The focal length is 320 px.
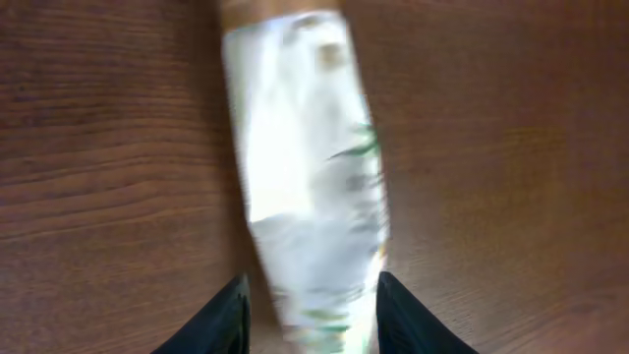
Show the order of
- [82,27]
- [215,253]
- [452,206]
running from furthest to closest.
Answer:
[452,206]
[215,253]
[82,27]

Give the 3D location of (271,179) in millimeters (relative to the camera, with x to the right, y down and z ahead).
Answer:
(-21, 1, 155)

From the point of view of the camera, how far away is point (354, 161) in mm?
161

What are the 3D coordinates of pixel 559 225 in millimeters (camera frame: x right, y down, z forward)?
(223, 44, 288)

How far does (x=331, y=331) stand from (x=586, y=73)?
316mm

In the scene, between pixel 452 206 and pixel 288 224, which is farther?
pixel 452 206

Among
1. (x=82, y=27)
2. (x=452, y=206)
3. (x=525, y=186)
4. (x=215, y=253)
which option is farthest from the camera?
(x=525, y=186)

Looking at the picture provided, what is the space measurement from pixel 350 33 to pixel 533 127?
181 millimetres

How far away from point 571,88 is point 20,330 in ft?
1.321

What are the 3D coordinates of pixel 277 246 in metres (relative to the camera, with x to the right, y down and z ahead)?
(-0.019, 0.035, 0.162)

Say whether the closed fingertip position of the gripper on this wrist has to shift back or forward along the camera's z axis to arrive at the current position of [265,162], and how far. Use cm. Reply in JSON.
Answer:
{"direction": "forward", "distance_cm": 5.8}

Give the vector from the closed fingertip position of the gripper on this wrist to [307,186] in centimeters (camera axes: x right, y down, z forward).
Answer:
(-0.3, -2.9, 6.4)

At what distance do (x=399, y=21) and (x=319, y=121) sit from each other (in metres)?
0.095

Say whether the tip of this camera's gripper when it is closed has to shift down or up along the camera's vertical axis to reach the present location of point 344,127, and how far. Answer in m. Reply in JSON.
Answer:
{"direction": "up", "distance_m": 0.058}

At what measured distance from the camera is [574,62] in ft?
0.904

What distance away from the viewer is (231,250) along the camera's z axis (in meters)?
0.164

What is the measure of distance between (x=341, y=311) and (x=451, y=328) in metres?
0.120

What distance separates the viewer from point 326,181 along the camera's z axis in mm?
160

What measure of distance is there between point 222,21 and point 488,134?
199mm

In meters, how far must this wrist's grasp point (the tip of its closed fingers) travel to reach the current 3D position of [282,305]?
0.082

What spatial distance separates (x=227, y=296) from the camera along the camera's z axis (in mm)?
79

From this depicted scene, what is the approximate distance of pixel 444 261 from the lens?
0.230m

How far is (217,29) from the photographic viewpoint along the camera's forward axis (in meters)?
0.151

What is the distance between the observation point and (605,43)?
294 mm

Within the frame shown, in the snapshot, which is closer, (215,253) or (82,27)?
(82,27)

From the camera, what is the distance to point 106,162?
0.138m
